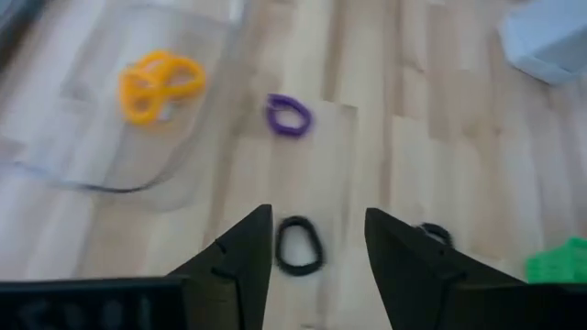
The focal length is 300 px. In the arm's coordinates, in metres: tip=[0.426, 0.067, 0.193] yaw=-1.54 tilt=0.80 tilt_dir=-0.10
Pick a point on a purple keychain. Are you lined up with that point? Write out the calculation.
Purple keychain: pixel (289, 116)
Where the gripper would land if lowered vertically: (281, 272)
Offset right in the image ~ 0.004 m
Offset up in the image ~ 0.169 m
Image right, in the arm's axes = (cos(yaw), sin(yaw)) = (cos(-1.54), sin(-1.54)) = (0.031, -1.000)
Image up, in the arm's axes = (-sin(yaw), cos(yaw)) = (1.000, 0.031)
Move = offset right * image right + offset up * image up = 0.004 * (0.031, -1.000) + 0.169 * (1.000, 0.031) = (0.169, 0.001) m
Target = tip + move = (0.426, 0.067) + (0.169, 0.001) = (0.595, 0.068) m
Length of the move = sqrt(0.169**2 + 0.001**2) = 0.169 m
Lined up (within 0.02 m)? 0.169 >= 0.02, so no
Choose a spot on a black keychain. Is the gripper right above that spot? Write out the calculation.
Black keychain: pixel (300, 245)
Where the gripper would land if lowered vertically: (281, 272)
Offset right in the image ~ 0.018 m
Offset up in the image ~ 0.025 m
Image right, in the arm's axes = (cos(yaw), sin(yaw)) = (cos(-1.54), sin(-1.54)) = (0.031, -1.000)
Image up, in the arm's axes = (-sin(yaw), cos(yaw)) = (1.000, 0.031)
Move = offset right * image right + offset up * image up = 0.018 * (0.031, -1.000) + 0.025 * (1.000, 0.031) = (0.026, -0.017) m
Target = tip + move = (0.426, 0.067) + (0.026, -0.017) = (0.452, 0.050) m
Length of the move = sqrt(0.026**2 + (-0.017)**2) = 0.031 m
Lined up (within 0.02 m)? 0.031 >= 0.02, so no
